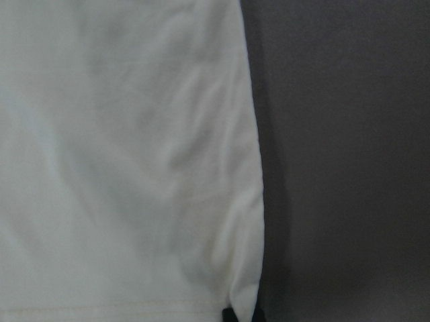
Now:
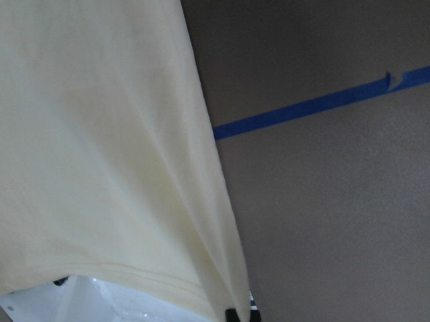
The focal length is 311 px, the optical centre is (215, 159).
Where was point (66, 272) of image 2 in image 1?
out of view
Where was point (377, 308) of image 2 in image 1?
out of view
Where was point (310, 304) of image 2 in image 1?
out of view
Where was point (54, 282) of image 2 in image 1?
out of view
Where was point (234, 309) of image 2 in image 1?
moved
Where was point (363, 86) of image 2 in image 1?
out of view
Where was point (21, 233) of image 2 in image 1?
out of view
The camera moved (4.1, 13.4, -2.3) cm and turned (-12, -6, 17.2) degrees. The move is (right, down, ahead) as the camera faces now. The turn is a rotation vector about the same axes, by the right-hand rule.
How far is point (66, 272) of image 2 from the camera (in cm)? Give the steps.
Same point in image 1: out of view, so can't triangulate
Depth ≈ 30.7 cm
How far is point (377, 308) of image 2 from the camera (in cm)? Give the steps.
Same point in image 1: out of view, so can't triangulate
Depth ≈ 26.6 cm
